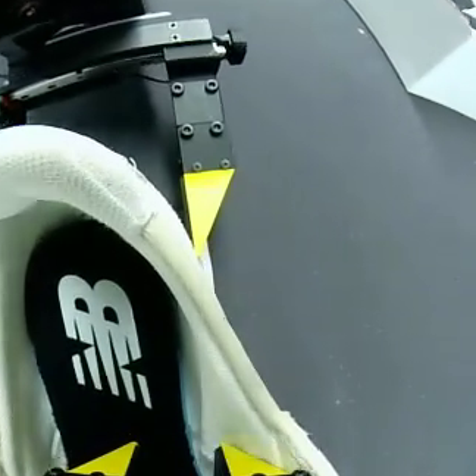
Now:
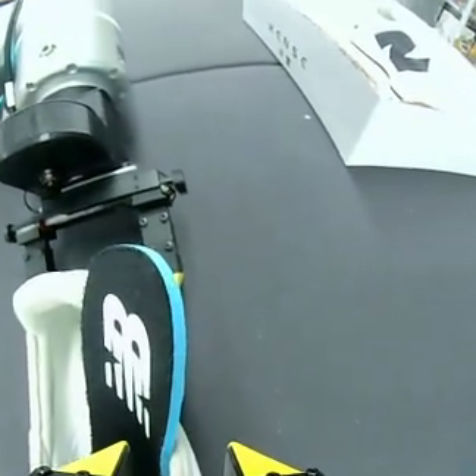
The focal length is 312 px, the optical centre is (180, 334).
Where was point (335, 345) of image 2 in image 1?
[401, 298]
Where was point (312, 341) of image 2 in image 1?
[378, 289]
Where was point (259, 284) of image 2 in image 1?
[319, 204]
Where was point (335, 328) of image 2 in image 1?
[402, 276]
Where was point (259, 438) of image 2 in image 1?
[308, 412]
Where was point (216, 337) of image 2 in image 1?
[262, 270]
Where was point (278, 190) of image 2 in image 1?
[336, 96]
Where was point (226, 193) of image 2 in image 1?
[273, 85]
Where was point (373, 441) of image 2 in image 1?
[424, 415]
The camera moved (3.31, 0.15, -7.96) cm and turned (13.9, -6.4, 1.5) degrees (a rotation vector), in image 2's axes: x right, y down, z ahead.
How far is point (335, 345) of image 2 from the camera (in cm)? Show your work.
Same point in image 1: (401, 298)
Lens distortion: too large to triangulate
Depth: about 22.1 cm
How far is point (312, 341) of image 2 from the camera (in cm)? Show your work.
Same point in image 1: (378, 289)
Lens distortion: too large to triangulate
Depth: about 22.5 cm
